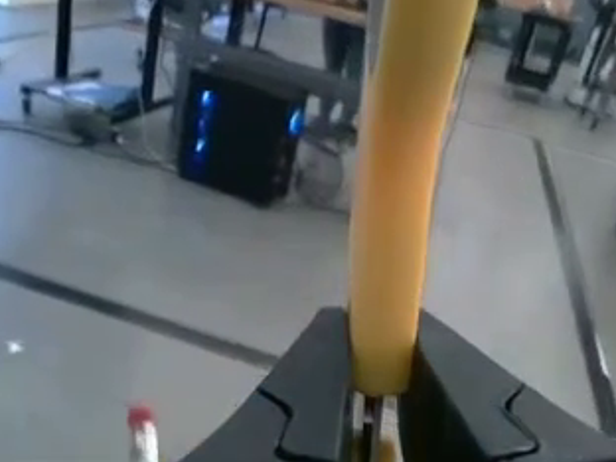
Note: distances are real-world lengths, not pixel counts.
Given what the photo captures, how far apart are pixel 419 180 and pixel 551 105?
17.824 ft

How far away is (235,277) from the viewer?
91.58 inches

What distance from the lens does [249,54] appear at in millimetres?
2928

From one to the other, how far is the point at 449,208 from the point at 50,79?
2.296m

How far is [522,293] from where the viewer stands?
2.702 m

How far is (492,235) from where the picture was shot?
3.186 metres

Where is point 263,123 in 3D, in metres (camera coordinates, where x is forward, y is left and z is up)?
(2.797, 0.191, 0.467)

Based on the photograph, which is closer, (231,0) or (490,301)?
(490,301)

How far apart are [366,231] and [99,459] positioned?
157.1 cm

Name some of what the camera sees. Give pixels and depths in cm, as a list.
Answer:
- scissors (415, 105): 7.5 cm

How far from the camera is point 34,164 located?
279.2 centimetres

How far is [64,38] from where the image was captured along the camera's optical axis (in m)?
3.488

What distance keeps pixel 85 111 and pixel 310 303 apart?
1.677 m

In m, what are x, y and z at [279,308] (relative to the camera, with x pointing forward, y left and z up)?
(2.199, 0.096, -0.265)

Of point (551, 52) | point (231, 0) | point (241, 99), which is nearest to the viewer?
point (241, 99)

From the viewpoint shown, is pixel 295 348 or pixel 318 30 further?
pixel 318 30

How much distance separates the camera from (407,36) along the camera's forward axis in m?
0.072

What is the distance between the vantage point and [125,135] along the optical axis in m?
3.267
